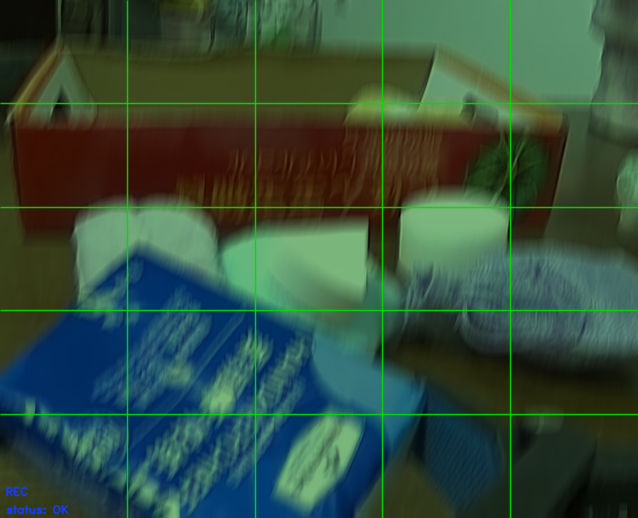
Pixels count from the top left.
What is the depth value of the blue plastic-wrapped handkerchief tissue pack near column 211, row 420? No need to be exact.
The camera is separated from the blue plastic-wrapped handkerchief tissue pack near column 211, row 420 by 12 cm.

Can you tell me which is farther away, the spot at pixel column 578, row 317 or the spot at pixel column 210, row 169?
Between the spot at pixel column 578, row 317 and the spot at pixel column 210, row 169, the more distant from the lens is the spot at pixel column 210, row 169.

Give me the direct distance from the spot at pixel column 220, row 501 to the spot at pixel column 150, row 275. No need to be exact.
The vector from the spot at pixel column 220, row 501 to the spot at pixel column 150, row 275 has a length of 5 cm.

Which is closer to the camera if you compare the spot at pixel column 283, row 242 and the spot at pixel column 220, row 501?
Comparing the spot at pixel column 283, row 242 with the spot at pixel column 220, row 501, the nearer to the camera is the spot at pixel column 220, row 501.

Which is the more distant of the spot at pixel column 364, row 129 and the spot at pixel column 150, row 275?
In this photo, of the spot at pixel column 364, row 129 and the spot at pixel column 150, row 275, the more distant one is the spot at pixel column 364, row 129.

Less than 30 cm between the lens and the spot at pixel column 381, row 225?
No.

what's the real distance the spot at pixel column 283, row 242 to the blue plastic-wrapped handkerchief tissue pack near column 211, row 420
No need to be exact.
The 3D distance between the spot at pixel column 283, row 242 and the blue plastic-wrapped handkerchief tissue pack near column 211, row 420 comes to 16 cm.

